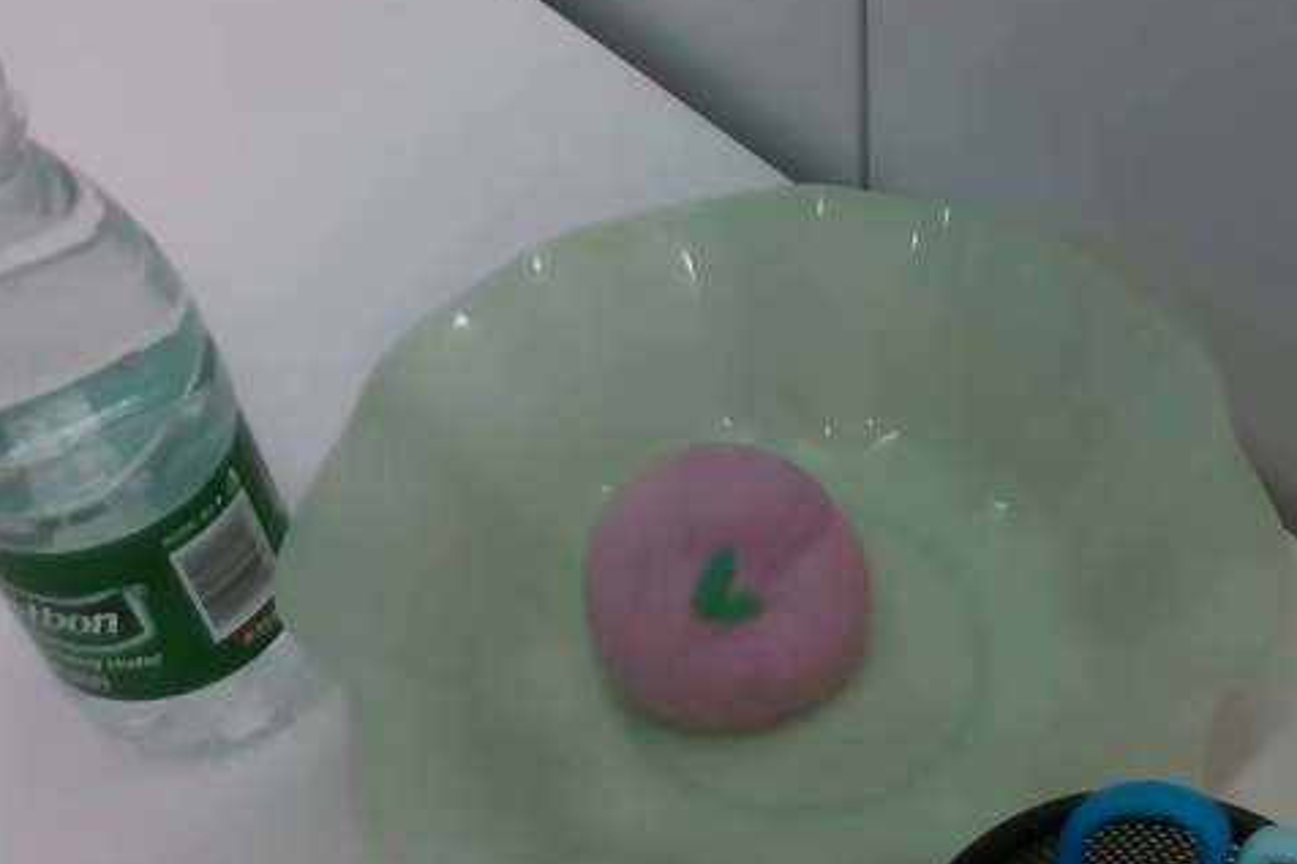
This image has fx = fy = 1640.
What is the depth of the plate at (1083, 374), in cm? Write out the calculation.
Actual size ≈ 21.3 cm
Edges: (374, 817), (1178, 324)
Apparent size = sqrt((1178 - 374)^2 + (817 - 324)^2) = 943 px
Distance from the camera = focal length * actual size / apparent size = 1640 * 21.3 / 943 = 37.0 cm
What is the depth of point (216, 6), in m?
0.577
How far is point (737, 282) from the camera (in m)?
0.429
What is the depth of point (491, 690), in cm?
37.6
